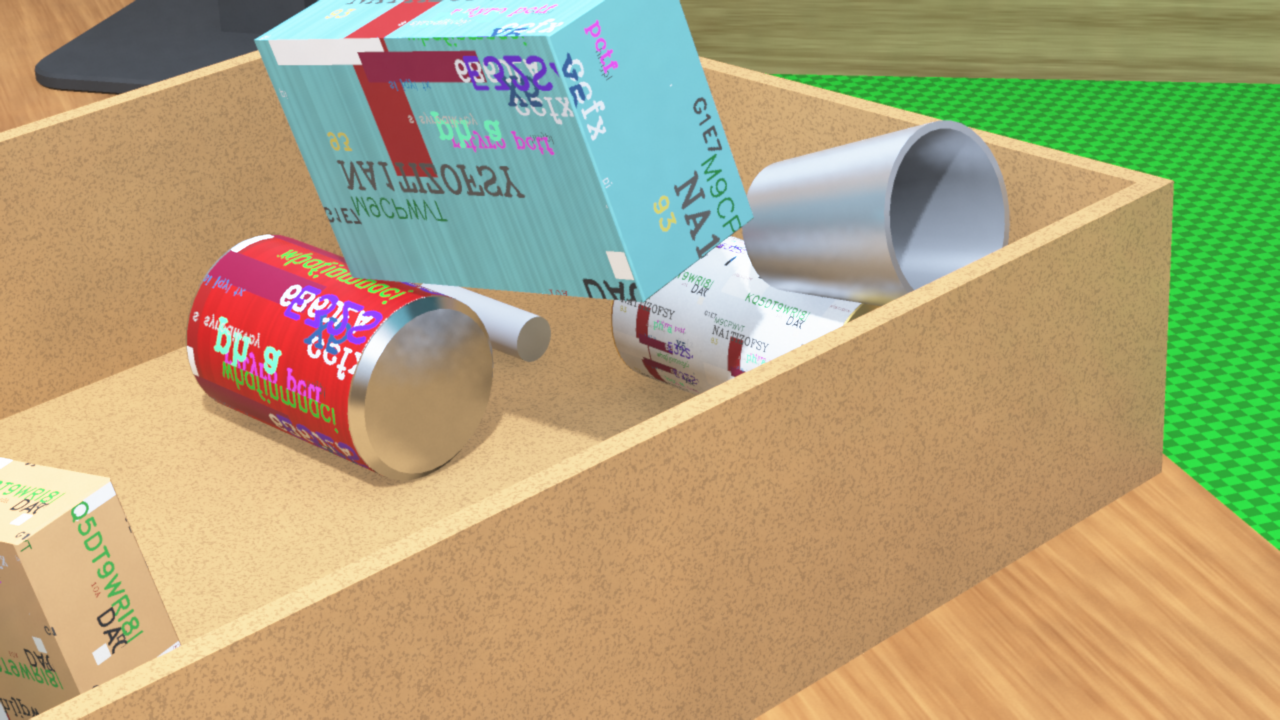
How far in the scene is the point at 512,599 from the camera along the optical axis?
80.5 cm

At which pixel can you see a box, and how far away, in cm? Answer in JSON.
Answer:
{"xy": [509, 141], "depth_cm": 95.4}

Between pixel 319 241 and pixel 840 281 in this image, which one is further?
pixel 319 241

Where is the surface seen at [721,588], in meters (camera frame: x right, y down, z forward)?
(0.026, 0.073, 0.876)

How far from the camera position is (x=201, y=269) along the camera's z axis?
1193 mm

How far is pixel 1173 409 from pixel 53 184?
1.568m

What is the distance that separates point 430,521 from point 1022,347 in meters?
0.236

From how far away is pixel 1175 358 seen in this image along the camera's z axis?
8.559ft

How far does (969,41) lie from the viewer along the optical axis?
3360mm

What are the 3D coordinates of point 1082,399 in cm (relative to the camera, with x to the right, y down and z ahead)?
(16.2, 1.4, 100.1)

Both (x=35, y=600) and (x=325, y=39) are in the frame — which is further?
(x=325, y=39)

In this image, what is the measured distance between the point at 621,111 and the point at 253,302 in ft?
0.695

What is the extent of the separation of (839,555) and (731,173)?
0.148 m

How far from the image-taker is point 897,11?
336.1 cm

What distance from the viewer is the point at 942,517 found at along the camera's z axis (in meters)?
0.956

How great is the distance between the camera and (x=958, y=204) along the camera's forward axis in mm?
1034

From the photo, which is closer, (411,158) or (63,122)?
(411,158)

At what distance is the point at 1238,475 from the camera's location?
2384 millimetres
